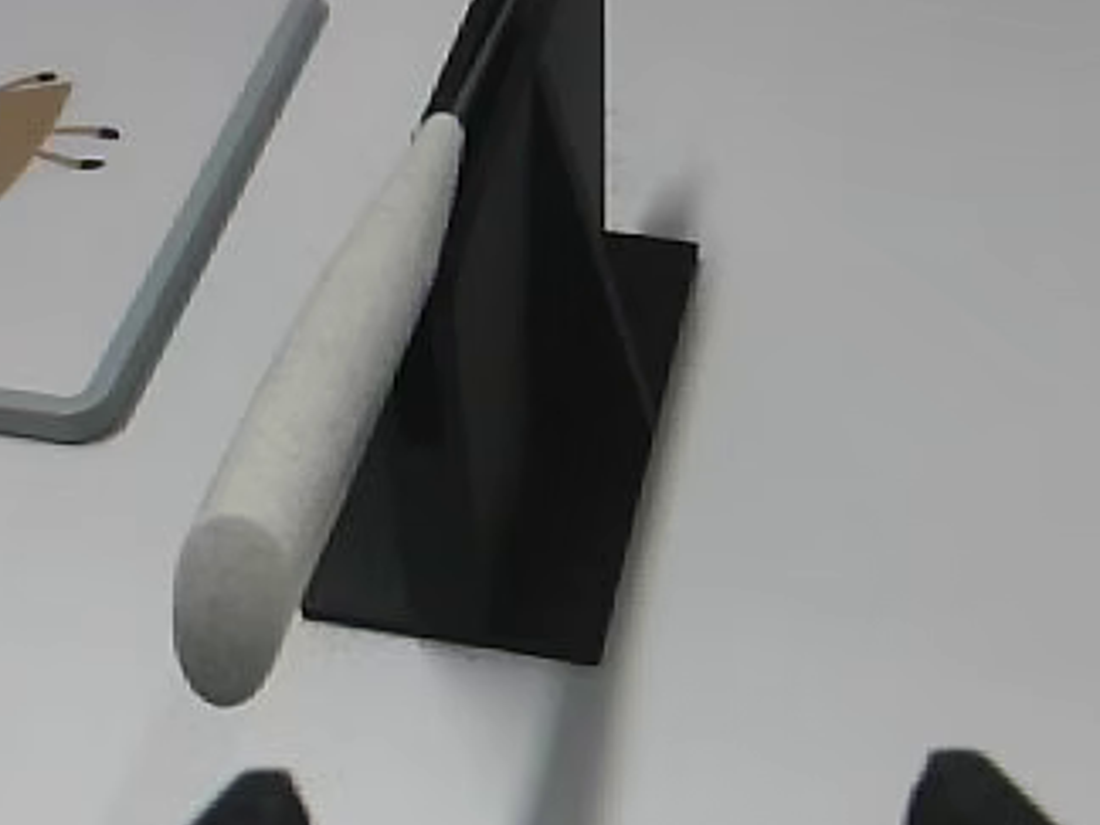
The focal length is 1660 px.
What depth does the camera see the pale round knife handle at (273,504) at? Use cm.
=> 25.8 cm.
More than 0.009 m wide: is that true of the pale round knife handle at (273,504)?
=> Yes.
